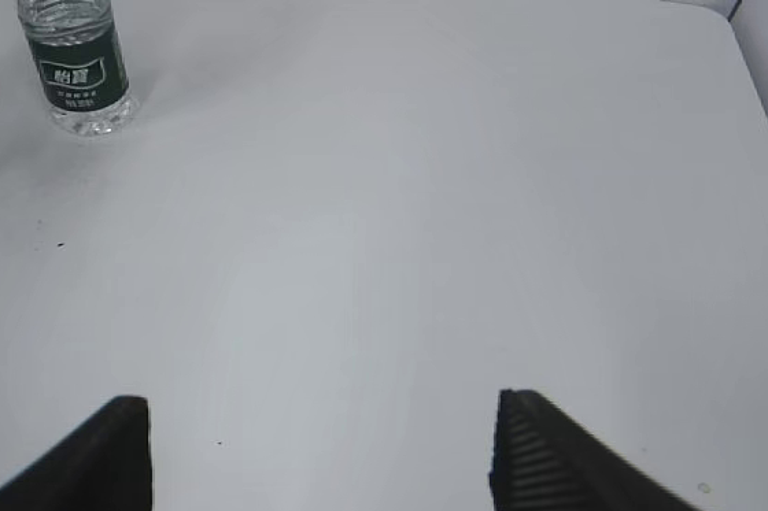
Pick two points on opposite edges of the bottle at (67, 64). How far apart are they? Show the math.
Actual size ~ 5.5 cm
Edges: (38, 73), (119, 51)
Size in pixels = sqrt((119 - 38)**2 + (73 - 51)**2) = 84 px
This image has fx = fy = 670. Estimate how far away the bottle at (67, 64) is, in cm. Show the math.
Depth = focal length * actual size / size in pixels = 670 * 5.5 / 84 = 43.9 cm
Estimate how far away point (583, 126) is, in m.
0.534
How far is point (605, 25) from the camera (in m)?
0.620
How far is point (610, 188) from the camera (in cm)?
49.4
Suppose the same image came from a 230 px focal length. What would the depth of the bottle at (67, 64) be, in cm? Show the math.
Depth = focal length * actual size / size in pixels = 230 * 5.5 / 84 = 15.1 cm
